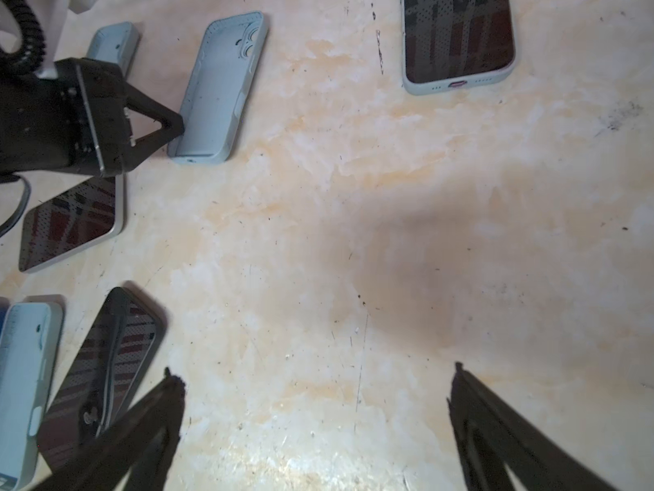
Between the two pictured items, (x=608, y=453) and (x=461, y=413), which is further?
(x=608, y=453)

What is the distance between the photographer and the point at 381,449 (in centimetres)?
17.0

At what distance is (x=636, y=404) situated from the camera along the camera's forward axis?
14.5 cm

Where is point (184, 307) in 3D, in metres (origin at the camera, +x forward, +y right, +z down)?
(0.227, -0.120, 0.049)

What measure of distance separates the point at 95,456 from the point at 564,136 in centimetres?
25.7

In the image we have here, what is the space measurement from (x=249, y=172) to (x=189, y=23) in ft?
0.676

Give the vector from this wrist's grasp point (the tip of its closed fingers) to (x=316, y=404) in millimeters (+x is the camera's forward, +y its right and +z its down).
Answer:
(90, -3, 50)

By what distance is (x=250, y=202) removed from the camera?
230 mm

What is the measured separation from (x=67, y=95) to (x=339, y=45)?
0.205 m

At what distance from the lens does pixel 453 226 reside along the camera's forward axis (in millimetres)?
184

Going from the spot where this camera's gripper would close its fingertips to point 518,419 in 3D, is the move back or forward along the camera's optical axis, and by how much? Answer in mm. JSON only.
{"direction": "back", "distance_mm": 21}

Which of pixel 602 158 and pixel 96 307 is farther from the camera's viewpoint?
pixel 96 307

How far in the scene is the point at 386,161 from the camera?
0.205 m

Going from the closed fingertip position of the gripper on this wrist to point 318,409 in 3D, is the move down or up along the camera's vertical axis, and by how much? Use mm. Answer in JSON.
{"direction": "down", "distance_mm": 53}

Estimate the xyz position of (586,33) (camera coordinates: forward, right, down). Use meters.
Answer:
(0.186, 0.172, -0.132)

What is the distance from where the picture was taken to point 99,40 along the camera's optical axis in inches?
13.16

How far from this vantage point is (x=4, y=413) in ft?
0.837

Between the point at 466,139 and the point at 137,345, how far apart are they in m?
0.292

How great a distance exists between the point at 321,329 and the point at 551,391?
13.2 cm

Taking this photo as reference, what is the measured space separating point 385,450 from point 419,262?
0.109 m

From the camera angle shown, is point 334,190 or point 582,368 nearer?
point 582,368

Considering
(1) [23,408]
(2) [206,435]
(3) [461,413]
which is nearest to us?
(3) [461,413]

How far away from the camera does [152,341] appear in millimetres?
218

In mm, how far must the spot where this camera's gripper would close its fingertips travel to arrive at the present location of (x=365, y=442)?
105

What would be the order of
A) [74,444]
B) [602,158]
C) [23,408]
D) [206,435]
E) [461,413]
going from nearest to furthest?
1. [461,413]
2. [602,158]
3. [206,435]
4. [74,444]
5. [23,408]

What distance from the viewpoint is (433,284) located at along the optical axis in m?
0.180

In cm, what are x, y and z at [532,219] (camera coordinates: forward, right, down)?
(17.3, 12.5, -1.5)
